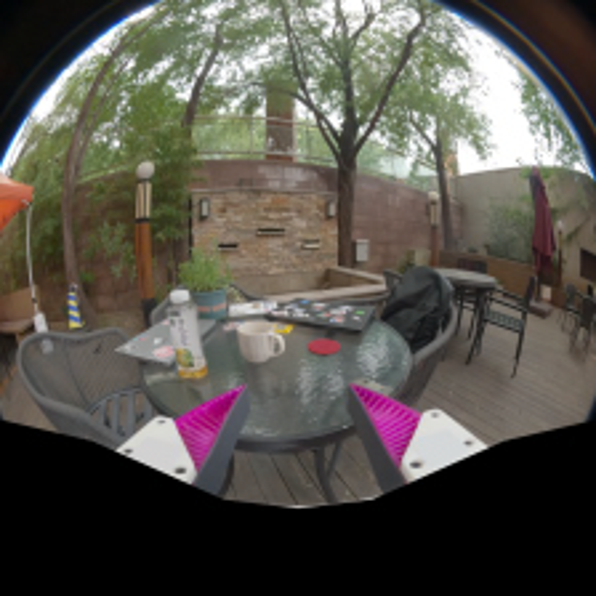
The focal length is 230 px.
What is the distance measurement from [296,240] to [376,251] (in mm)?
1735

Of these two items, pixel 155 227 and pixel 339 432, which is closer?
pixel 339 432

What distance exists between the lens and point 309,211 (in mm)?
3693

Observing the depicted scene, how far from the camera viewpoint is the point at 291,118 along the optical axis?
3.10 metres

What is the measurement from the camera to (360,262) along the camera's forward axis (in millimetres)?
4304

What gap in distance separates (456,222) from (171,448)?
7.07 meters

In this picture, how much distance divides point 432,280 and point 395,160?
4694 mm

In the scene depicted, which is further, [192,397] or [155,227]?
[155,227]

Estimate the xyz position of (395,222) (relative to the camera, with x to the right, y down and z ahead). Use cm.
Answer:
(204.1, -159.0, 448.9)

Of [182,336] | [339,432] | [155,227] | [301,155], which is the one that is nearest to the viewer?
[339,432]

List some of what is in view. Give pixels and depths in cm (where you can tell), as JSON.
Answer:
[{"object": "clear water bottle", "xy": [187, 336]}, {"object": "closed red umbrella", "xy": [544, 224]}, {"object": "white mug", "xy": [259, 341], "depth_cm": 52.8}, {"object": "stone wall", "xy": [267, 227], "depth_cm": 346.0}, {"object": "round glass patio table", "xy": [294, 392]}]

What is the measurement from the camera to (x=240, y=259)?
3.40 metres

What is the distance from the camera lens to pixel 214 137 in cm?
270.9

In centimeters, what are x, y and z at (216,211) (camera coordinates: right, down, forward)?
(-120.4, -124.3, 308.6)

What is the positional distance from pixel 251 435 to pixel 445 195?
21.331 feet

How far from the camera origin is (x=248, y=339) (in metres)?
0.52

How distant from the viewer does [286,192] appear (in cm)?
345.6

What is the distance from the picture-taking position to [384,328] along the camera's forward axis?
74.3 centimetres
